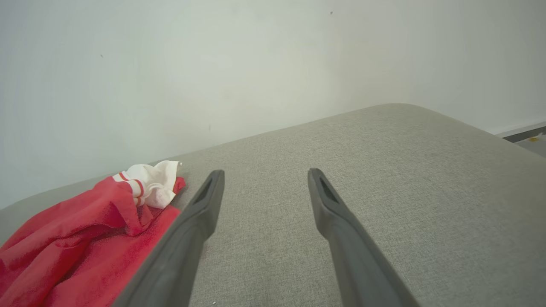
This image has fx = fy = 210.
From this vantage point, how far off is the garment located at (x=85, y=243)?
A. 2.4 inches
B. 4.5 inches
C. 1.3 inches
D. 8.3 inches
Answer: D
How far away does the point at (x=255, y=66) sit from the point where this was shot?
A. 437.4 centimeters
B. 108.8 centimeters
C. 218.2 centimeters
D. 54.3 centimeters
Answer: D
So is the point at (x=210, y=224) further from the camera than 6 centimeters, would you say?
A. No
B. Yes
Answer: B
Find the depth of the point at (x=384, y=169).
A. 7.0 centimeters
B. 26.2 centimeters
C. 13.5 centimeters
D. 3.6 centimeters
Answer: B
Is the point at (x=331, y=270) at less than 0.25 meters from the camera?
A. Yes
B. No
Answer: A
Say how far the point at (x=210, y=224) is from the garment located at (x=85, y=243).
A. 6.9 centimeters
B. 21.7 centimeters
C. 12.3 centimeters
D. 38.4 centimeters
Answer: B
